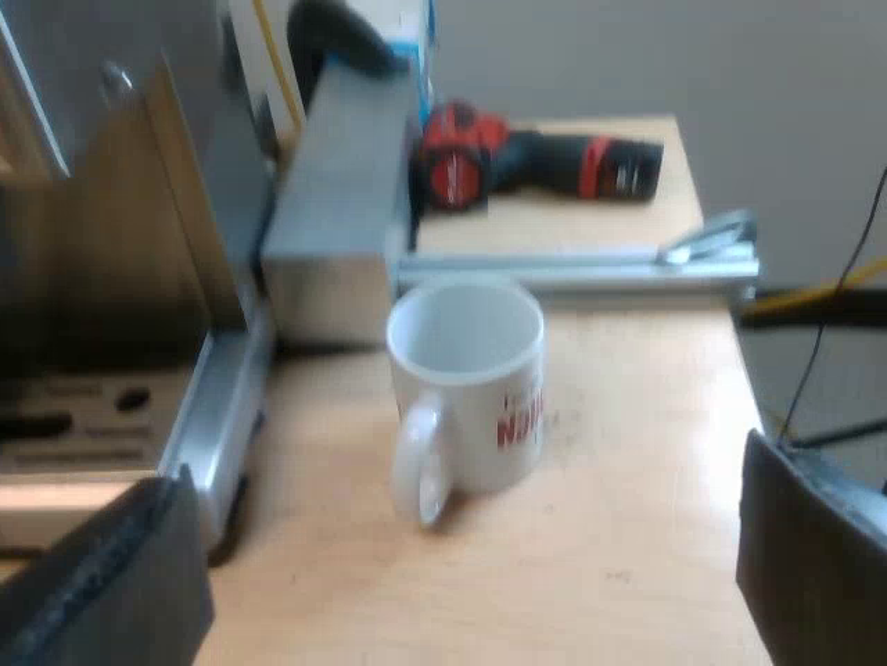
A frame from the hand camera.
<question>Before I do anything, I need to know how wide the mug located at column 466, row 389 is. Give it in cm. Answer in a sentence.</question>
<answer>To grasp the mug located at column 466, row 389, the gripper must open about 7.6 centimeters.</answer>
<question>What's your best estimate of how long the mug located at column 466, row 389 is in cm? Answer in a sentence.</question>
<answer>The estimated length of the mug located at column 466, row 389 is 11.6 centimeters.</answer>
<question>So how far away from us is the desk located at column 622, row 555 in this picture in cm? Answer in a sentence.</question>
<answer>The desk located at column 622, row 555 sits 43.3 centimeters from the camera.</answer>
